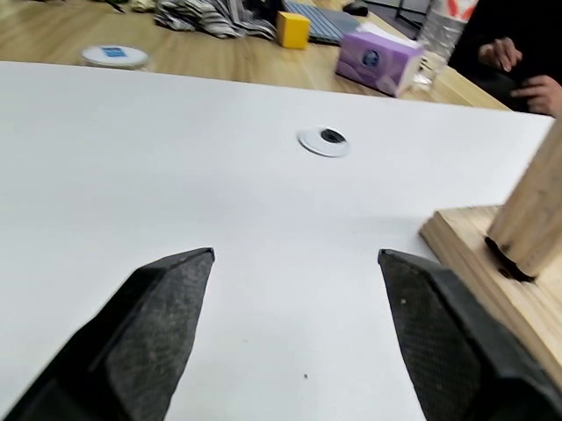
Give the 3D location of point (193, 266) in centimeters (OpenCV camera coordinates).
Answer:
(-3.0, 1.1, 8.4)

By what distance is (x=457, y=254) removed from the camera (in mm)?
194

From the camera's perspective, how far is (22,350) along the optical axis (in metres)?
0.126

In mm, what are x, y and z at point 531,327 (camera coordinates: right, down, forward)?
(136, 55, 148)

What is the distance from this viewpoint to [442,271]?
0.226 feet

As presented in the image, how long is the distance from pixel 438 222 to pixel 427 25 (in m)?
0.452

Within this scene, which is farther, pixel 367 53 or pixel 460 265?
pixel 367 53

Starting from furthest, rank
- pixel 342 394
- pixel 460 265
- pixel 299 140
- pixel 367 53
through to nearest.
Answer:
pixel 367 53
pixel 299 140
pixel 460 265
pixel 342 394

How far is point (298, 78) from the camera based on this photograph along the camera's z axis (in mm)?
410

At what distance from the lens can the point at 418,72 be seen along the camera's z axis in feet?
1.604

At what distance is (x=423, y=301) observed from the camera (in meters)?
0.068

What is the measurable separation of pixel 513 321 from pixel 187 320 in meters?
0.183

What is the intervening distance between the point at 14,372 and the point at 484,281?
26.4cm

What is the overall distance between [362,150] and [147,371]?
0.284 metres

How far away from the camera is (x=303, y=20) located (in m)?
0.479

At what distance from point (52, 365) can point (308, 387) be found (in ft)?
0.378

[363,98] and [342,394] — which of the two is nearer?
[342,394]

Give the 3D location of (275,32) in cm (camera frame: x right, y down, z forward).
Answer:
(-2.7, -38.2, 51.2)

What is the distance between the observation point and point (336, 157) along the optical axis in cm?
27.5

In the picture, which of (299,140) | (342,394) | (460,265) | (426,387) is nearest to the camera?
(426,387)

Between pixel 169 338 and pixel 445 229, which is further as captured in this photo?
pixel 445 229

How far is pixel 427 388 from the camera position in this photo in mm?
66

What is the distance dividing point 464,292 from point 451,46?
578mm
